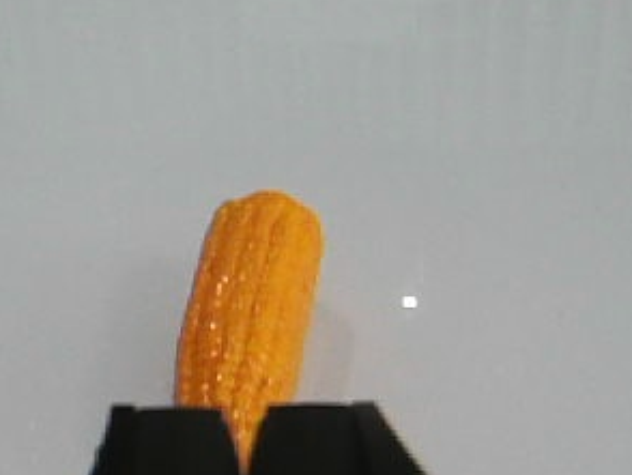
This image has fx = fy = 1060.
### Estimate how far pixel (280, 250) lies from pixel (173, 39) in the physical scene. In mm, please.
329

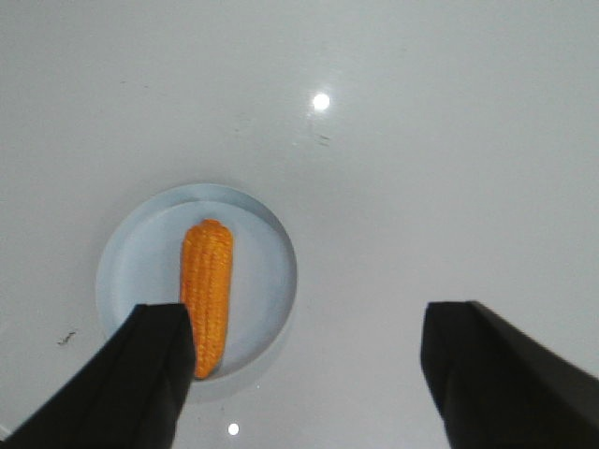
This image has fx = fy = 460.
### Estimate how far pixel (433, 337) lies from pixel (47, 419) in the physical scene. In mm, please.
75

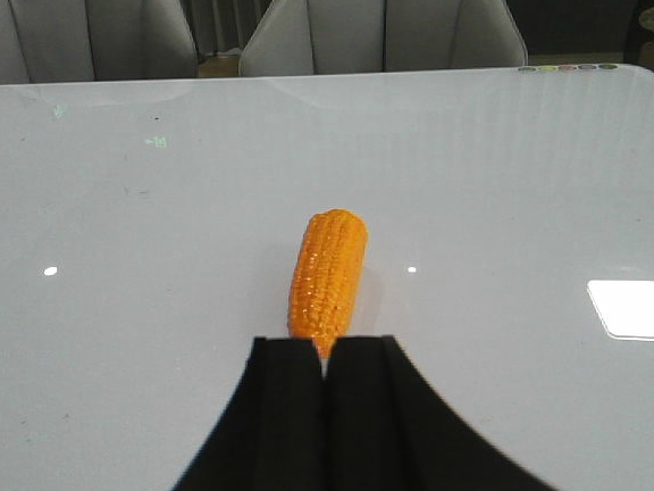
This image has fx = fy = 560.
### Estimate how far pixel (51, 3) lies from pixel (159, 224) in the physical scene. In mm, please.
854

